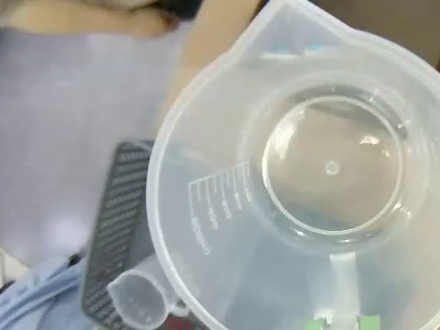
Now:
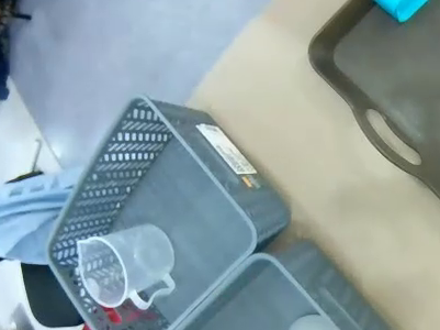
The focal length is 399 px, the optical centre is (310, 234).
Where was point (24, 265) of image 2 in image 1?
out of view
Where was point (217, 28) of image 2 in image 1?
[124, 83]
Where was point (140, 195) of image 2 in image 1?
[140, 231]
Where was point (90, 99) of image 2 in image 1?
[32, 195]
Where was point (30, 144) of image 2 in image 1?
out of view
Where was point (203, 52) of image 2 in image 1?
[120, 109]
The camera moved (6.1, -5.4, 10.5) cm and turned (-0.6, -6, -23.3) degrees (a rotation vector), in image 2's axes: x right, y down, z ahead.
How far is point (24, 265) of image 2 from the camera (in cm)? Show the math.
In image 1: out of view, so can't triangulate
Estimated depth ~ 145.3 cm
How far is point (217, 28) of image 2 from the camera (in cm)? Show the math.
In image 1: (124, 83)
Lens distortion: too large to triangulate
Estimated depth ~ 143.7 cm
